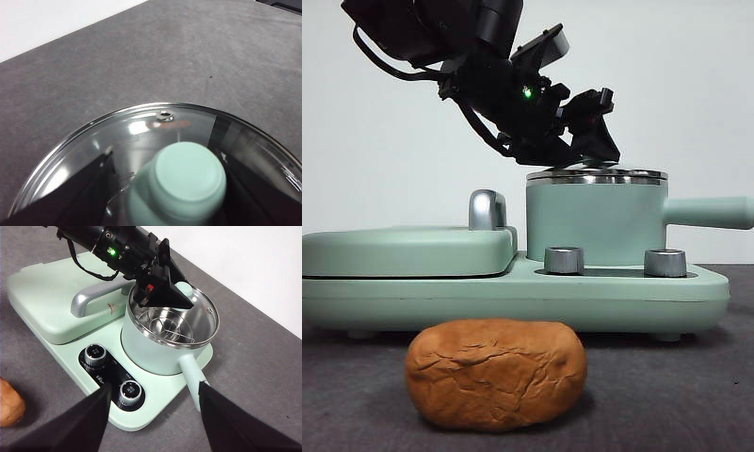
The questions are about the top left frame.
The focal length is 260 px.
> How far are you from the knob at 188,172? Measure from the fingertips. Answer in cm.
approx. 3.6 centimetres
